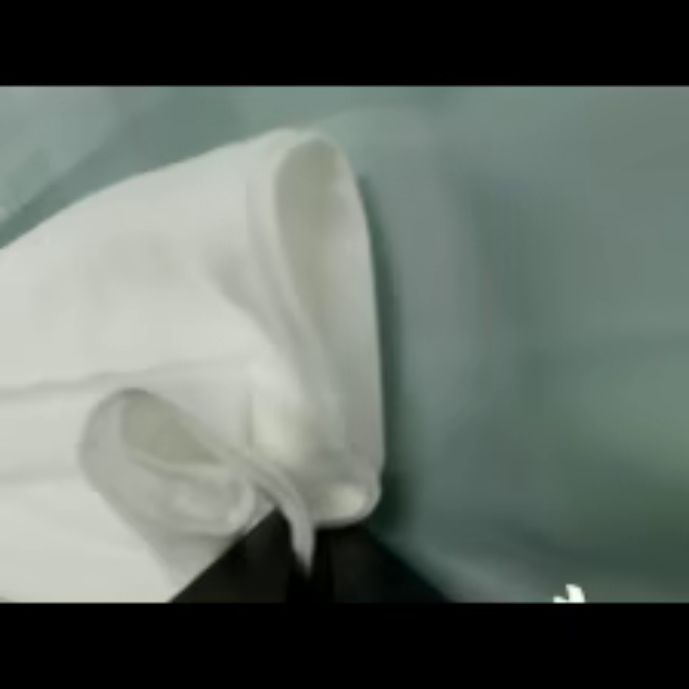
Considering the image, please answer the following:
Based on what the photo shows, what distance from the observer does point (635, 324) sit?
0.346 ft

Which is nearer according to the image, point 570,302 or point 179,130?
point 570,302

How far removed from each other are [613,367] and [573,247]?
2.0cm

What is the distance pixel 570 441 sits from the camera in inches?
4.79

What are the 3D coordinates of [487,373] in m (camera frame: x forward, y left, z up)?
(0.127, -0.034, 0.002)

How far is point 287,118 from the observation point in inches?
5.21

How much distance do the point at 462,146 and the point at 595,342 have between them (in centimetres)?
3.7

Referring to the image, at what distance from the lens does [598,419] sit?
116 mm

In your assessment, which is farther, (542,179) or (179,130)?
(179,130)

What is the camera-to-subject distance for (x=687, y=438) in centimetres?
10.8

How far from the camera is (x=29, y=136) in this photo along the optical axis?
0.637 ft

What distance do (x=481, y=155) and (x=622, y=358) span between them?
38mm

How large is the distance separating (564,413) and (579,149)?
1.72 inches

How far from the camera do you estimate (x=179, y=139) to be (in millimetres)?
155

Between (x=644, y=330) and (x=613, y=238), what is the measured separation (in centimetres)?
1.5

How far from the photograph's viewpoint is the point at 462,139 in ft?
0.365

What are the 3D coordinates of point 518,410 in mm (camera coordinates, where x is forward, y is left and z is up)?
(126, -39, -5)

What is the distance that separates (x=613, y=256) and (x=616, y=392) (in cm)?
2.2

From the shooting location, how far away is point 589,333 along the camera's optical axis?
11.1cm

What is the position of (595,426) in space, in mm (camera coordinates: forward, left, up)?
(117, -49, -7)
